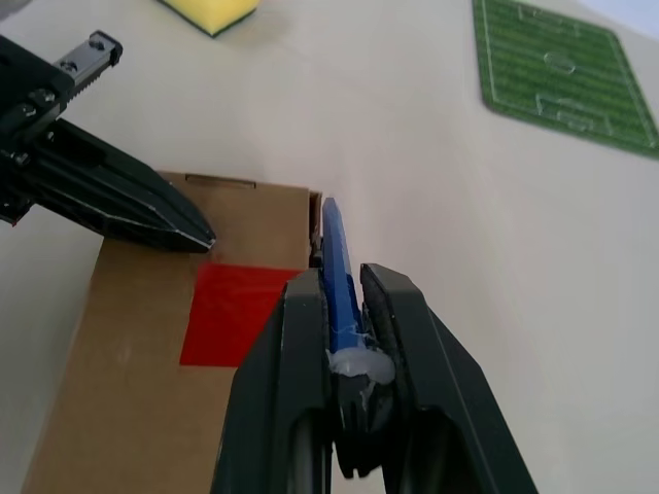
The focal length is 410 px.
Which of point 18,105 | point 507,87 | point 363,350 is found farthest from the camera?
point 507,87

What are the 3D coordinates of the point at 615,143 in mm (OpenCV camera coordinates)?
(282, -97, 382)

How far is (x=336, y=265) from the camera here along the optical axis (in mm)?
91

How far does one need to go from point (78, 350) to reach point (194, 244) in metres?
0.059

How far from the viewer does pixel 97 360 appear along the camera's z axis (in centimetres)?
15.0

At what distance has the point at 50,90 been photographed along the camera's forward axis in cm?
15.5

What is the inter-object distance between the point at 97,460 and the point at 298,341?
0.369 ft

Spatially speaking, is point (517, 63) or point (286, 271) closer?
point (286, 271)

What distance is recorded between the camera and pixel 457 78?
0.388 m

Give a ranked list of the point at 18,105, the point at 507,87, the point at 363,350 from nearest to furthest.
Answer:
1. the point at 363,350
2. the point at 18,105
3. the point at 507,87

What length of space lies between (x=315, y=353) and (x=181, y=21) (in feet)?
1.237

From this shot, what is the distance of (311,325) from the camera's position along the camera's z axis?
68 mm

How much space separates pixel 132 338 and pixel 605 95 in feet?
1.643

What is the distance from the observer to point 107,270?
16.7 centimetres

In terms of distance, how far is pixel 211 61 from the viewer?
331 mm

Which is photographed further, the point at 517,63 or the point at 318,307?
the point at 517,63

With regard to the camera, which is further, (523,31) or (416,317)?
(523,31)

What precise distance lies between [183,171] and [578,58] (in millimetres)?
455

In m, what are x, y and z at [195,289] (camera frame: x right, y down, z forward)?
(-0.053, 0.019, 0.171)

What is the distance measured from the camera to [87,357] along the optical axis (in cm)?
14.9

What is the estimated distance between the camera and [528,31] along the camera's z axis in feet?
1.518

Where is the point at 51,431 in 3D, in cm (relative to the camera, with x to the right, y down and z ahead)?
(-9.0, 6.3, 13.5)

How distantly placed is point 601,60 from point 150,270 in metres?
0.541
